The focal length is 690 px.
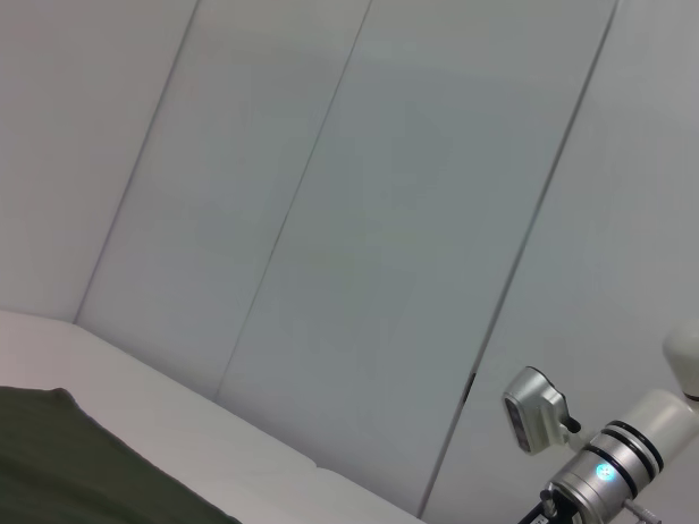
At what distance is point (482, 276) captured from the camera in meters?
0.947

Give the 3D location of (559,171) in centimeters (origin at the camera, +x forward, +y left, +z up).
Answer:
(93.3, -28.0, 12.0)

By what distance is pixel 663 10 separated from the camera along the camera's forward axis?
0.921 m

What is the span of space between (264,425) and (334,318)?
194 mm

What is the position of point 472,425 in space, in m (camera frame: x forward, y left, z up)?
(0.913, -0.162, -0.216)

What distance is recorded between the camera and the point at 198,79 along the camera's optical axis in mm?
1213

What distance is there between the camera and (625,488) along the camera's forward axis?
57.6 cm

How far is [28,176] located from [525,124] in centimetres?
74.7

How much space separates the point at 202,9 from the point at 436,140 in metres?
0.519

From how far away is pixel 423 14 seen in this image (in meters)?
1.064

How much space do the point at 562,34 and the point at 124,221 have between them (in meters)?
0.769

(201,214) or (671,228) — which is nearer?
(671,228)

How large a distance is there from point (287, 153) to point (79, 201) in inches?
14.12

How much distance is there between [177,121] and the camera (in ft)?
3.977

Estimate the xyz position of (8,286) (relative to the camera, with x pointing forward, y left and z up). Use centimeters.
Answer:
(108.8, 53.6, -3.9)

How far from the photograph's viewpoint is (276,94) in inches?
45.07

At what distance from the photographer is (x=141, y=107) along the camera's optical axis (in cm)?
120.2

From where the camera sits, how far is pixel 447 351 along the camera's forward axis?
946mm

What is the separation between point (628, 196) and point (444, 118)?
27.9 cm

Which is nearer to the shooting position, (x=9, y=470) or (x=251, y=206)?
(x=9, y=470)

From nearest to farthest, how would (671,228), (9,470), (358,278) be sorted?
1. (9,470)
2. (671,228)
3. (358,278)

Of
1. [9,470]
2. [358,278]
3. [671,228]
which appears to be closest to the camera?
[9,470]

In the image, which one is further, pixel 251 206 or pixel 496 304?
pixel 251 206
